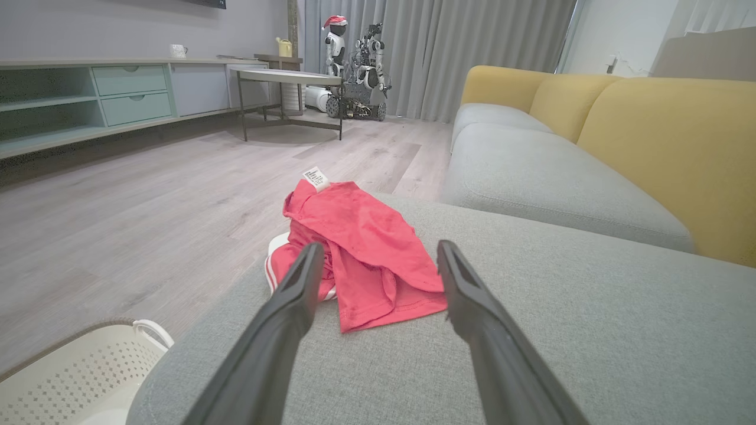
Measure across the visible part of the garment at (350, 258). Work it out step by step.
True size ≈ 18.6 cm
Opposite edges: (290, 223), (439, 311)
Size in pixels = √((439 − 290)² + (311 − 223)²) = 173 px
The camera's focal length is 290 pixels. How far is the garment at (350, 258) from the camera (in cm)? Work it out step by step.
Distance from the camera = focal length × true size / size in pixels = 290 × 18.6 / 173 = 31.2 cm
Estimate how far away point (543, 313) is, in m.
0.295
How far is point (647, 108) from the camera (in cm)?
98.1
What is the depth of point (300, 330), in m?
0.079
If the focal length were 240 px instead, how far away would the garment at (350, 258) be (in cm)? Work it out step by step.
Distance from the camera = focal length × true size / size in pixels = 240 × 18.6 / 173 = 25.8 cm
